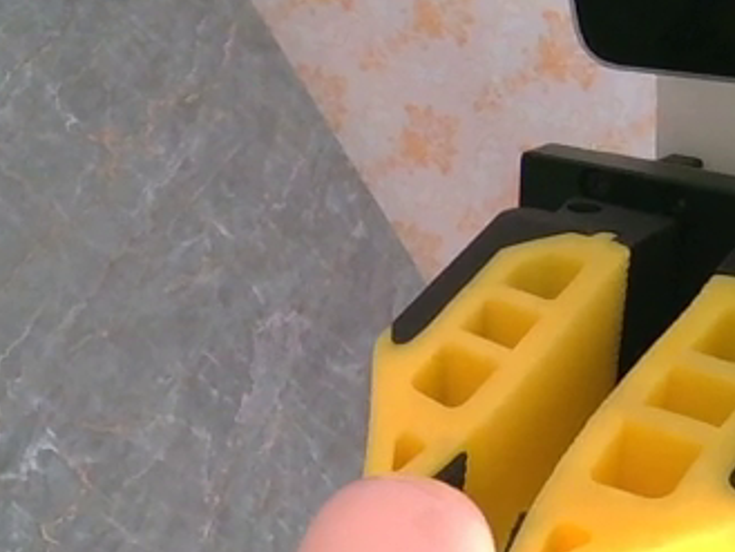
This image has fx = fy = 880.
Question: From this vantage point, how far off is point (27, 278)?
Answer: It's about 39.8 centimetres away.

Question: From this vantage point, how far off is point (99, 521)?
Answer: It's about 36.9 centimetres away.

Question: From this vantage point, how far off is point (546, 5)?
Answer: It's about 61.8 centimetres away.

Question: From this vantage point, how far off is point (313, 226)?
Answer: It's about 58.4 centimetres away.

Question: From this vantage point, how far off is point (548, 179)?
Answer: It's about 16.8 centimetres away.

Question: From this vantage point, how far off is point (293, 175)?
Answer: It's about 59.2 centimetres away.

